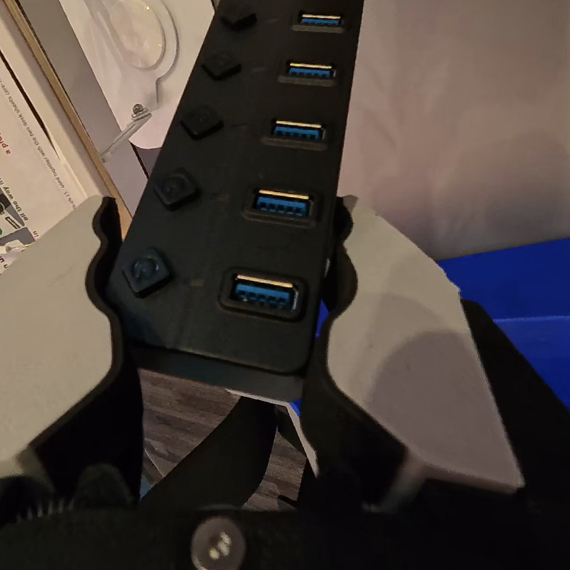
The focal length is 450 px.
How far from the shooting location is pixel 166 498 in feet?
3.475

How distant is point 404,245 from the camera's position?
107 millimetres

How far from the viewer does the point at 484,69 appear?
0.317m

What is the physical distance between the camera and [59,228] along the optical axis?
0.101 meters

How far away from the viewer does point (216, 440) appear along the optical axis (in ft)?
3.649

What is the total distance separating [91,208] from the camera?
0.359 feet

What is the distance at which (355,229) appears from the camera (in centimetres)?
11.0

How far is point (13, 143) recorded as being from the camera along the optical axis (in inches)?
10.40

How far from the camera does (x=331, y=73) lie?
0.117 m

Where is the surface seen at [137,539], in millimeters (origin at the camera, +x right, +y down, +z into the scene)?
(-17, 28, 51)

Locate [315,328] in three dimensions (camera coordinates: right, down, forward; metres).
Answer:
(0.005, 0.007, 0.089)
